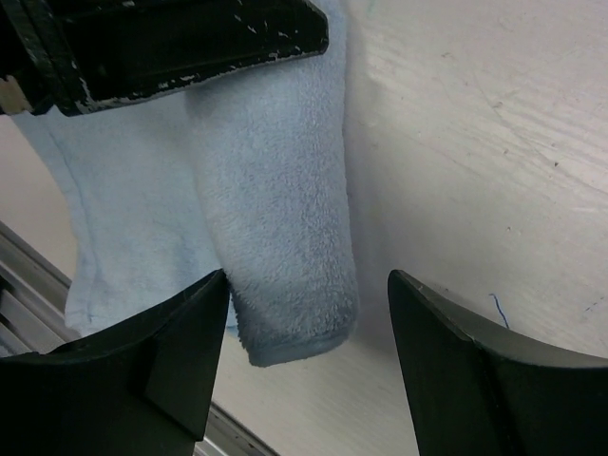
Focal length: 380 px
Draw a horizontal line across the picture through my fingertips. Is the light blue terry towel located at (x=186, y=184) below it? No.
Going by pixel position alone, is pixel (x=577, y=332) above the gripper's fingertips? No.
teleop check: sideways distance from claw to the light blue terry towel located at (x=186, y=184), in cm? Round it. Estimate: 7 centimeters to the left.
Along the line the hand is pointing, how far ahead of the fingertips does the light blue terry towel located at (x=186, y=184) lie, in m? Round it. 0.07 meters forward.
